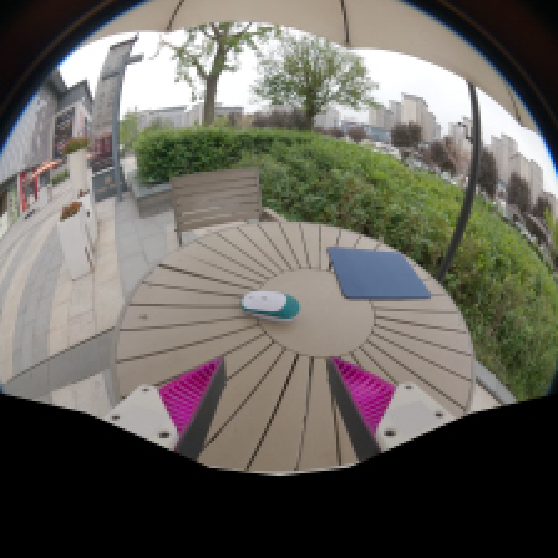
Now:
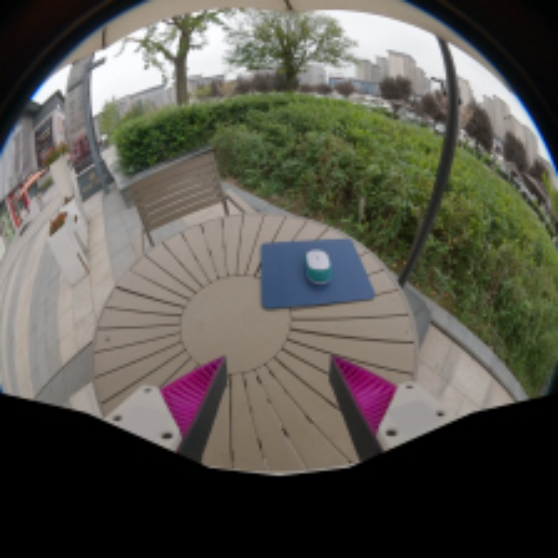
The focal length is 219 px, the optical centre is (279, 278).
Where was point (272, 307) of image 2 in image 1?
[354, 297]
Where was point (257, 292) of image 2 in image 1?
[335, 284]
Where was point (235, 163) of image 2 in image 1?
hidden
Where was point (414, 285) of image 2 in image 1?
hidden
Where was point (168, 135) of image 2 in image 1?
[192, 153]
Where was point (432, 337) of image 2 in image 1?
hidden
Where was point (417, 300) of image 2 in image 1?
hidden
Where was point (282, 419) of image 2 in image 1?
hidden
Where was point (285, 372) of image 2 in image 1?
[381, 354]
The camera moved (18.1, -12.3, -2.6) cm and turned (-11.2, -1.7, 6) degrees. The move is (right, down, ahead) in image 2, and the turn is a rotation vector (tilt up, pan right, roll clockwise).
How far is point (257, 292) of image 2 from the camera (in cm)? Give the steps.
In image 1: (335, 284)
Lens distortion: small
Corrected for the turn = (335, 284) rotated by (11.2, 1.7, -6) degrees = (341, 234)
Shift in x = 341 - 257 = 84 px
Pixels from centre = 341 - 279 = 62 px
Depth = (focal length * move right - pixels from centre * move ahead) / shift = (219 * 18.1 - 62 * (-2.6)) / 84 = (3963.9 - (-161.2)) / 84 = 4125.1 / 84 = 49.1 cm
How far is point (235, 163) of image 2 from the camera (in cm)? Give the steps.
In image 1: hidden, so can't triangulate
Estimated depth ~ 232.9 cm
